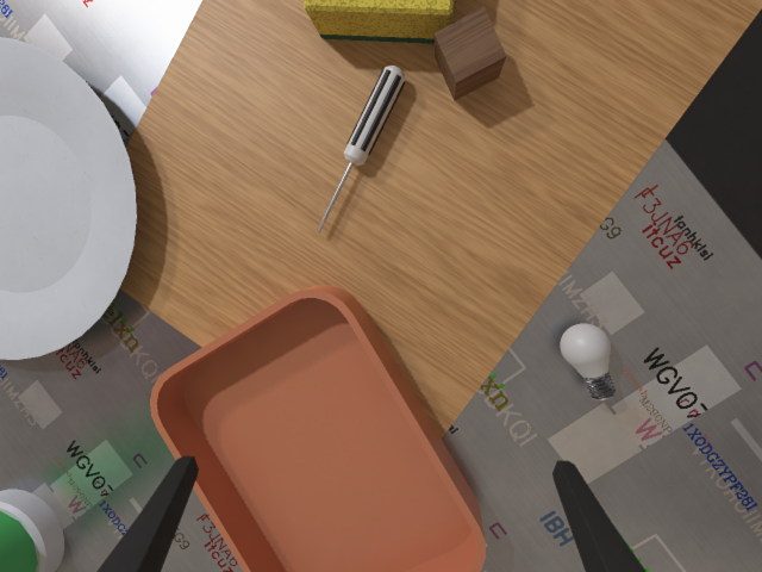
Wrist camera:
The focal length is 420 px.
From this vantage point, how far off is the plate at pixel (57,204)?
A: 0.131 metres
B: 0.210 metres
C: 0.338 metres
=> C
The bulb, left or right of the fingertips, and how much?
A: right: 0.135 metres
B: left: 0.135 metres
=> A
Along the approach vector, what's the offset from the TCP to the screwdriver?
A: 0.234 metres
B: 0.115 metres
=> A
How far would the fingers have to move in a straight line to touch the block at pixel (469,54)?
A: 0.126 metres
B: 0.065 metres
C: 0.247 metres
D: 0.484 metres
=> C
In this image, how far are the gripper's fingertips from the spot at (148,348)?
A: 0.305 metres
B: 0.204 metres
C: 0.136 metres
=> A
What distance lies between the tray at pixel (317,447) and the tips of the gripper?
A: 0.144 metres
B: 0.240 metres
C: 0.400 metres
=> B
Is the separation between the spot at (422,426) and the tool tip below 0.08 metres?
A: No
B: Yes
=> A
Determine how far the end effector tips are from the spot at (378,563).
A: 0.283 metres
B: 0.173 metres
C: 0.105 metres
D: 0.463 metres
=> A
